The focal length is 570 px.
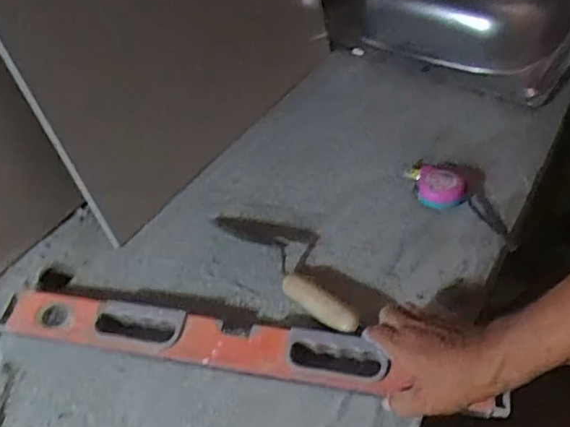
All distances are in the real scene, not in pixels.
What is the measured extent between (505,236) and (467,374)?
0.328m

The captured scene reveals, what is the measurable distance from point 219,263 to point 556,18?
85.9 cm

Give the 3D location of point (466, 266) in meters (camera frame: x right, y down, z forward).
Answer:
(0.238, 0.069, 0.739)

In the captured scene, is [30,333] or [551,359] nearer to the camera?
[551,359]

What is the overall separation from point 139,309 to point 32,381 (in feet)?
0.465

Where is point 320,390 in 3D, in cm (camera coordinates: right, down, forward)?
(3.8, 19.0, 61.3)

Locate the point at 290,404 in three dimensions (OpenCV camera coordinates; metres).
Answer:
(0.006, 0.204, 0.611)

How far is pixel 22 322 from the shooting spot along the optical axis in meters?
0.707

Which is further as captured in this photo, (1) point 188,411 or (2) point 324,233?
(2) point 324,233

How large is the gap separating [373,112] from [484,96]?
22.3cm

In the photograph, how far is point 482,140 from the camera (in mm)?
955

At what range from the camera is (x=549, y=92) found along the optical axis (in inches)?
40.19

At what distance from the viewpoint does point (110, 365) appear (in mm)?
664

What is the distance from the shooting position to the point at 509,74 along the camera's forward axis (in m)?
1.062

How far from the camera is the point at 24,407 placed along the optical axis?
648mm

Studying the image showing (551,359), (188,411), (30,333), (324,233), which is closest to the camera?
(551,359)

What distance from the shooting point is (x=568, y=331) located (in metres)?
0.470

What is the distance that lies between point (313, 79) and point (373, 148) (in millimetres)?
207

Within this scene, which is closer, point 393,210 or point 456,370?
point 456,370

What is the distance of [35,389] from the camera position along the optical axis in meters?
0.662

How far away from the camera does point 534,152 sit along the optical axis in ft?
2.923

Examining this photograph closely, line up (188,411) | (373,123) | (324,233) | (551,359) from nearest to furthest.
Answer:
(551,359) → (188,411) → (324,233) → (373,123)

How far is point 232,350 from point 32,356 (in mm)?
245
